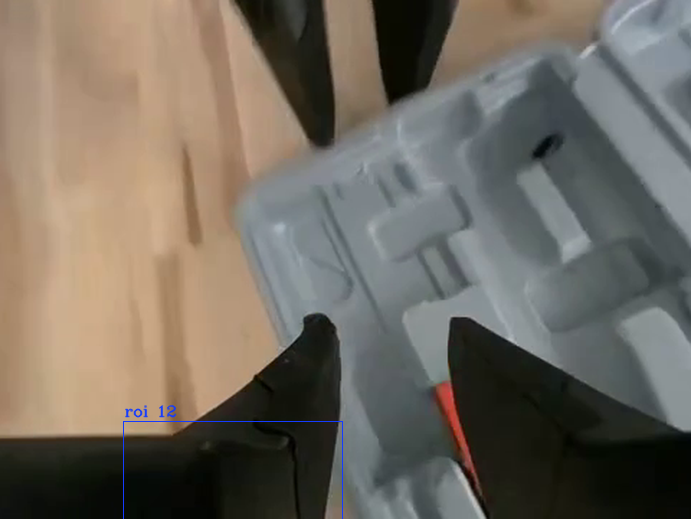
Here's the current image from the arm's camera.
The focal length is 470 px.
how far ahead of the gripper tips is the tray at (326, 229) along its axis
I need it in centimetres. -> 6.8
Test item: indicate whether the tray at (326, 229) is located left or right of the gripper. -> left
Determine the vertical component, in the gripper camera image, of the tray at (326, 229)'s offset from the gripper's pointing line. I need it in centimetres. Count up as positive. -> 0.7
